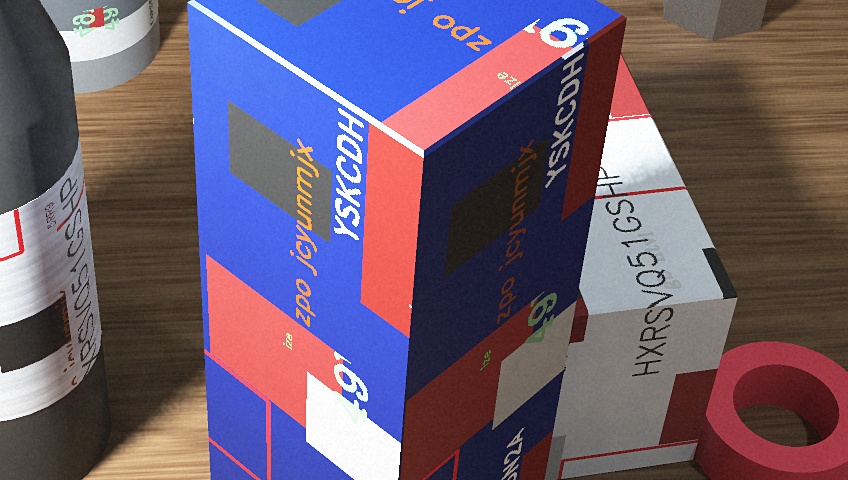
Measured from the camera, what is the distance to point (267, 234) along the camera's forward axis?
1.192 ft

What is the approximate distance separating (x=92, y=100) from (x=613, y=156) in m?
0.21

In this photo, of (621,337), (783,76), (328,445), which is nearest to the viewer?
(328,445)

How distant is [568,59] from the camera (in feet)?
1.09

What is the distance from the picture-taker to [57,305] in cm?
44.3

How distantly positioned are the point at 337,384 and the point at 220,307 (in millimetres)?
39

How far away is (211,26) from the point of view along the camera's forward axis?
33.7 cm

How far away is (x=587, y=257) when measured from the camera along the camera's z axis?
18.44 inches

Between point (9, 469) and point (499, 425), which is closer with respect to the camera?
point (499, 425)

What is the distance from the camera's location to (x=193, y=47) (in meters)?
0.35

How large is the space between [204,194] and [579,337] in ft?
0.43

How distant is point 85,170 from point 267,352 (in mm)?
221

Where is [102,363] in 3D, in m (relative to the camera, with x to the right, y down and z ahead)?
(-0.093, 0.036, 0.487)

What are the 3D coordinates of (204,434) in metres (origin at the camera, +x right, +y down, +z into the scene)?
(-0.066, 0.059, 0.510)

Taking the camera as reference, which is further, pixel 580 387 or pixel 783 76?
pixel 783 76

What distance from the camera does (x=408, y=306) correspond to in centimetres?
33.9

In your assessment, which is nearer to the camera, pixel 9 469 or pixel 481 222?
pixel 481 222

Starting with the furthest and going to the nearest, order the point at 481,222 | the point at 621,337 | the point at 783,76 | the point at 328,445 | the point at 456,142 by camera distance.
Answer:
the point at 783,76 → the point at 621,337 → the point at 328,445 → the point at 481,222 → the point at 456,142

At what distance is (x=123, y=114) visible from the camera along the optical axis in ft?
2.01

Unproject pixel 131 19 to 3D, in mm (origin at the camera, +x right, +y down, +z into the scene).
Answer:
(-105, -79, 609)

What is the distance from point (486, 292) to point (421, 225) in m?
0.04

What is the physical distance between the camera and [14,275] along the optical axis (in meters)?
0.42

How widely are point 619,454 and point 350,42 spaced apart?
21.2 centimetres
